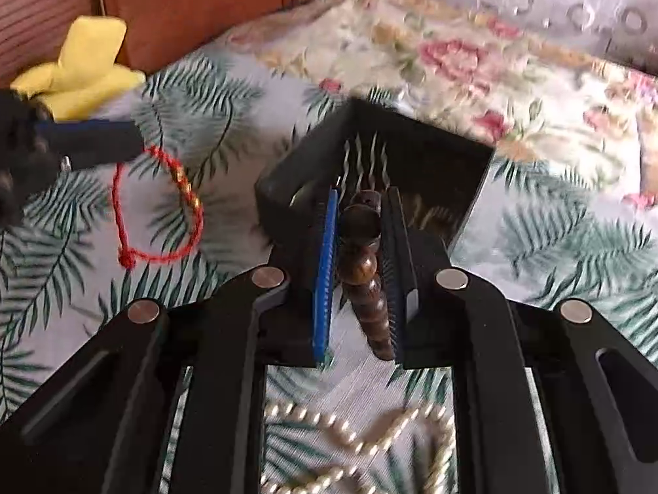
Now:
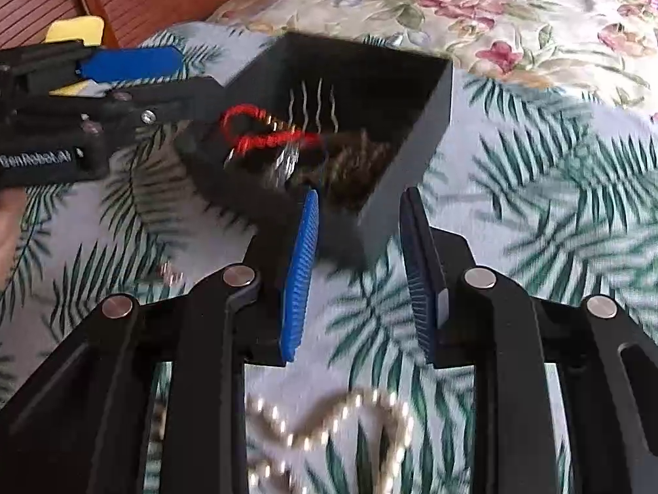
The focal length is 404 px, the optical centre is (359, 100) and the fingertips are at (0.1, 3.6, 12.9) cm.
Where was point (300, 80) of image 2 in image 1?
[355, 133]
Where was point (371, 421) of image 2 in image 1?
[423, 430]
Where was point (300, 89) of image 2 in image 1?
[355, 142]
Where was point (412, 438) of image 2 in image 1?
[454, 442]
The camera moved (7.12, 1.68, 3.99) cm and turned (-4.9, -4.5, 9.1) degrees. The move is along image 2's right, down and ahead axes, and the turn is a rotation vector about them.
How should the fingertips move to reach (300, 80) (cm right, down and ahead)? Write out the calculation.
Match in image 1: (355, 133)
Lens distortion: small
With the camera's turn undone = (355, 133) rotated by (4.9, 4.5, -9.1) degrees = (389, 96)
Disparity in x = 389 - 300 = 89 px
Pixels from centre = 389 - 359 = 30 px
Depth = (focal length · move right - pixels from centre · move ahead) / disparity = (404 · 7.12 - 30 · 3.99) / 89 = (2876.48 - 119.7) / 89 = 2756.78 / 89 = 31.0 cm
Right of the camera = (x - centre x) · depth / focal length = (300 - 359) · 31.0 / 404 = -4.5 cm
Down from the camera = (y - centre y) · depth / focal length = (80 - 100) · 31.0 / 404 = -1.5 cm
From the fingertips = (right, down, depth) - fingertips = (-4.5, -1.5, 31.0) - (0.1, 3.6, 12.9) = (-4.6, -5.1, 18.1) cm
Between the fingers? no
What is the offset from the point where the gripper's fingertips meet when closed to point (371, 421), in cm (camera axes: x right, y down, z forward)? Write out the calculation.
Match in image 1: (423, 430)
Lens distortion: too large to triangulate
Depth by eye ≈ 13.8 cm
Right of the camera ≈ 0.6 cm
Down from the camera ≈ 14.3 cm
From the fingertips = (right, down, depth) - fingertips = (0.6, 14.3, 13.8) - (0.1, 3.6, 12.9) = (0.5, 10.7, 0.9) cm
Between the fingers? no
